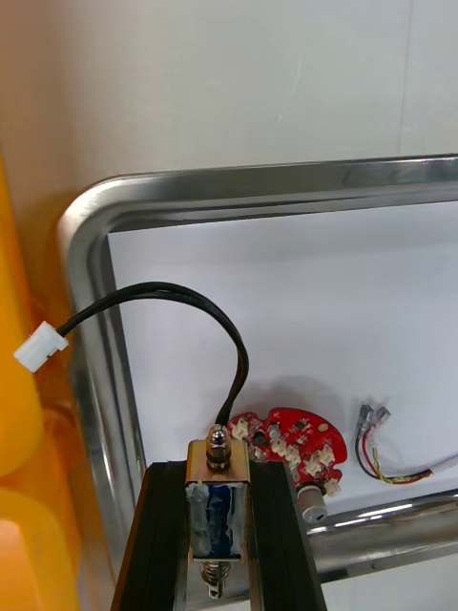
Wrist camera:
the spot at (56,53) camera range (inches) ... 6
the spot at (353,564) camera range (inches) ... 10
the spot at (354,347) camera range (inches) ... 9
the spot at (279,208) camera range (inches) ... 7
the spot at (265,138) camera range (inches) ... 7
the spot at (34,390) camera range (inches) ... 5
